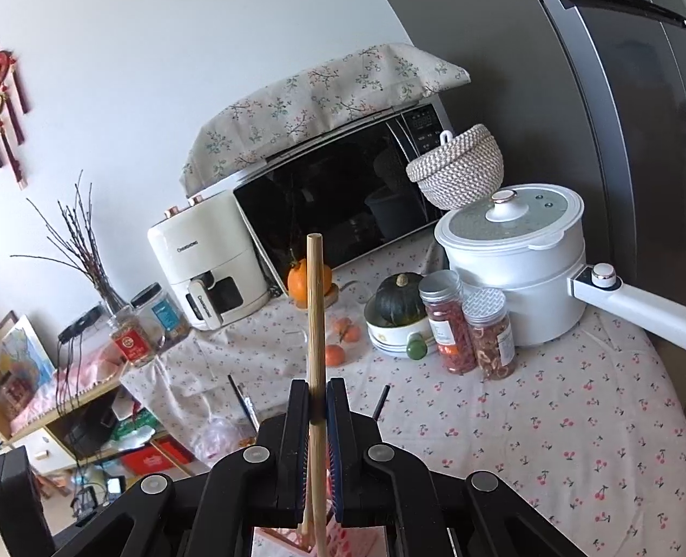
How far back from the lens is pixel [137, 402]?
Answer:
~81 cm
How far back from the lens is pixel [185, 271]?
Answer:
~69 cm
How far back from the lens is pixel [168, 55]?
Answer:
~73 cm
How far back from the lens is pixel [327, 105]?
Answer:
~56 cm
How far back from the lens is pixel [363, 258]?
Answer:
~74 cm
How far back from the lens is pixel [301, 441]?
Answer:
~8 cm
